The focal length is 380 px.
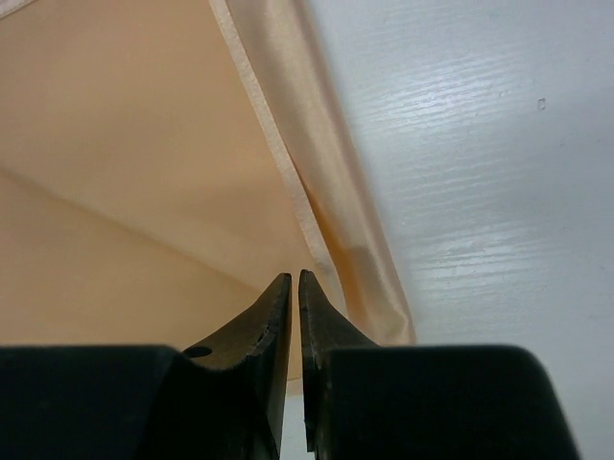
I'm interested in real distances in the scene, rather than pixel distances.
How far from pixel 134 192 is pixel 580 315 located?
241 mm

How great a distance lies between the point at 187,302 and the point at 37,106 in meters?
0.132

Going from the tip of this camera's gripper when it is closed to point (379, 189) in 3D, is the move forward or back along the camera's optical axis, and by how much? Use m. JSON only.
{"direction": "forward", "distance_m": 0.042}

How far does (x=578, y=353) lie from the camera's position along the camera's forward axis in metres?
0.194

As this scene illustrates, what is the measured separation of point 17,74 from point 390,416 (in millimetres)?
253

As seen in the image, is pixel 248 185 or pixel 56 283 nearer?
pixel 248 185

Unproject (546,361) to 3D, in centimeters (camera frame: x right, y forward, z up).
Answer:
(12.5, 19.7, -6.8)

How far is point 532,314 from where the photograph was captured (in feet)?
0.633

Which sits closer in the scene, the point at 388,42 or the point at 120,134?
the point at 388,42

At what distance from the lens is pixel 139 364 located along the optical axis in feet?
0.109

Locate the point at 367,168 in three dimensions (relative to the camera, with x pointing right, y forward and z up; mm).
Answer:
(29, 189, 32)

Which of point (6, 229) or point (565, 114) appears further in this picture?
point (6, 229)

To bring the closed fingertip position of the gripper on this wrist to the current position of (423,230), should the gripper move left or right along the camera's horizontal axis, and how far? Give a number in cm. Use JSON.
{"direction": "right", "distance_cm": 6.3}

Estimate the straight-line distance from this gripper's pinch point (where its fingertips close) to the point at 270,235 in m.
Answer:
0.056

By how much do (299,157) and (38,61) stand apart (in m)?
0.146

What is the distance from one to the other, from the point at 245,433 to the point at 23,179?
222 mm

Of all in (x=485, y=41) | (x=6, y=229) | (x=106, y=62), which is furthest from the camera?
(x=6, y=229)

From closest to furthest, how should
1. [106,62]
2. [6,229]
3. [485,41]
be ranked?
[485,41], [106,62], [6,229]

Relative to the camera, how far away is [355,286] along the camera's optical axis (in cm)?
20.0

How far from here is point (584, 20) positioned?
16.6 cm

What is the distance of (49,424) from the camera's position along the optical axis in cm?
3.0

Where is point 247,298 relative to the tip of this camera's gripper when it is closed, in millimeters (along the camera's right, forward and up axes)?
(-29, 60, -17)

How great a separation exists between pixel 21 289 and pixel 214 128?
6.21 inches

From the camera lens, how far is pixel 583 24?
16.6 cm

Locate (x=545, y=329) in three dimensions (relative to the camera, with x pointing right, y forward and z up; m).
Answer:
(0.122, 0.194, -0.050)

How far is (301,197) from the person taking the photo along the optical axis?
0.638 feet

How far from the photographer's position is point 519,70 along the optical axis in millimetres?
173
